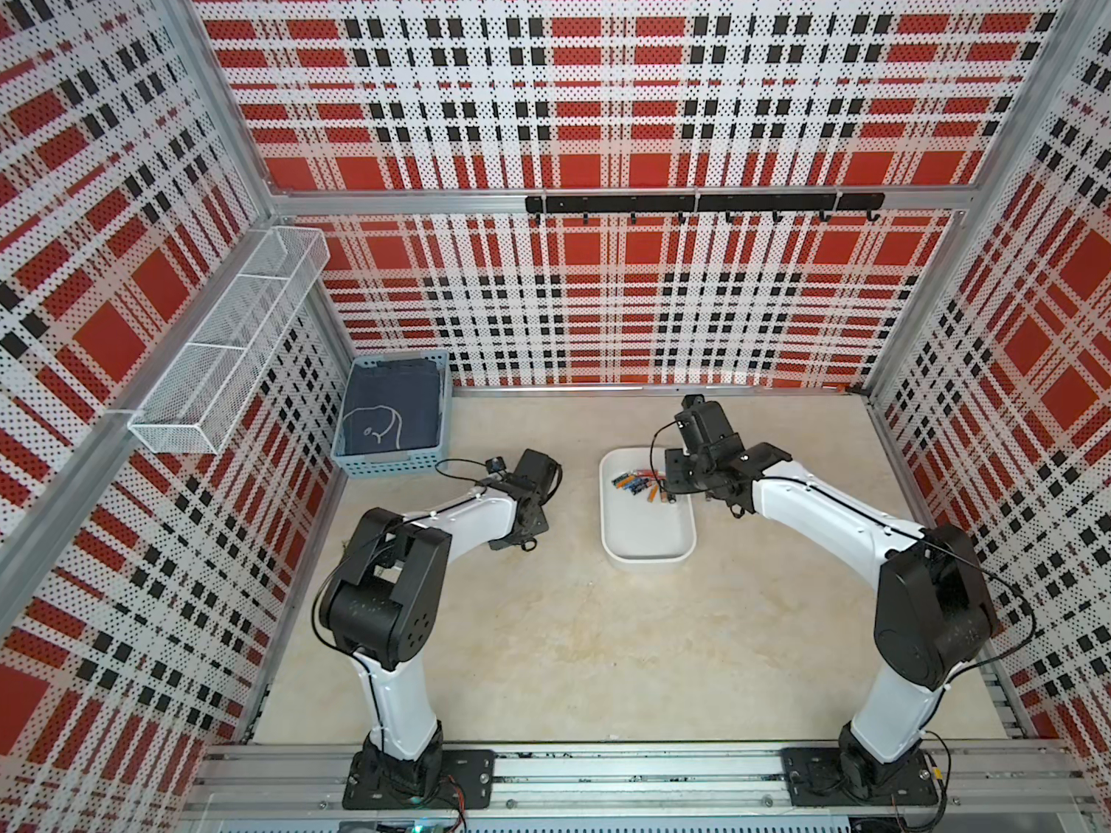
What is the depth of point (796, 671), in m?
0.84
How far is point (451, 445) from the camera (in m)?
1.15
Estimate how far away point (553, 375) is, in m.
1.27
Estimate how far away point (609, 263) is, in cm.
104.1
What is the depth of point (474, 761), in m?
0.76
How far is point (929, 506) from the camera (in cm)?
109.3
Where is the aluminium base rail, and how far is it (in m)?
(715, 811), 0.733 m
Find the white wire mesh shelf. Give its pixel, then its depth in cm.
(201, 398), 70.3 cm
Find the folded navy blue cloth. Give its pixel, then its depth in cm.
(390, 407), 109.5 cm
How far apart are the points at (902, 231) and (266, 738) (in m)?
1.34
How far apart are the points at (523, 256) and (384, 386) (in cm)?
42.2
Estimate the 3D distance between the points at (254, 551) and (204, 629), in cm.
14.3
